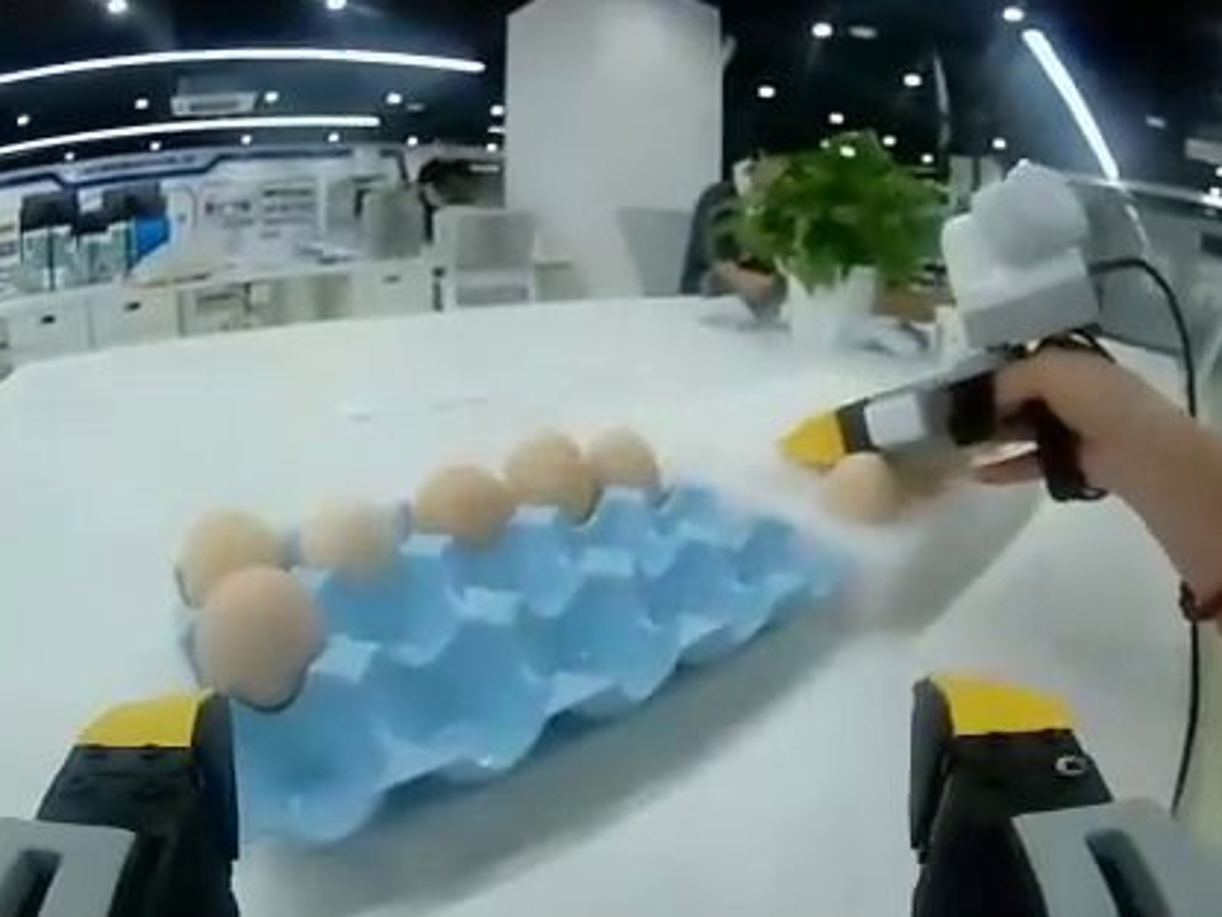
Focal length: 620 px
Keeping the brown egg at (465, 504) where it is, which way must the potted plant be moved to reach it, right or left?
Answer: left
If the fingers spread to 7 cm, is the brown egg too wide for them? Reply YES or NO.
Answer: NO
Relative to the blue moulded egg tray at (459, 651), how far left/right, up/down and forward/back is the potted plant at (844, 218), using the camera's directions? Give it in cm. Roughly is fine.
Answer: 43 cm to the right, 34 cm up, 62 cm forward
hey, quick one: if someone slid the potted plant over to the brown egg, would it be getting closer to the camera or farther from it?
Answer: closer
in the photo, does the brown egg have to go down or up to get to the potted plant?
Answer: up
